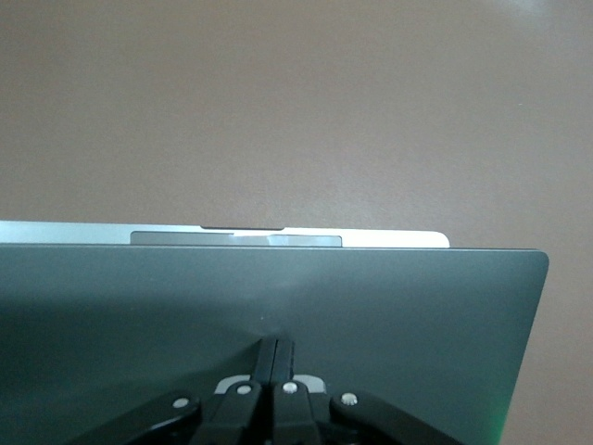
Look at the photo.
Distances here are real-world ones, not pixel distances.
**Any idea how far the spot at pixel (428, 245) is from the spot at pixel (292, 235)?**
~103 mm

**Where in the image do you see the lid, and how far from the camera (in millimetres)?**
(277, 287), 157 mm

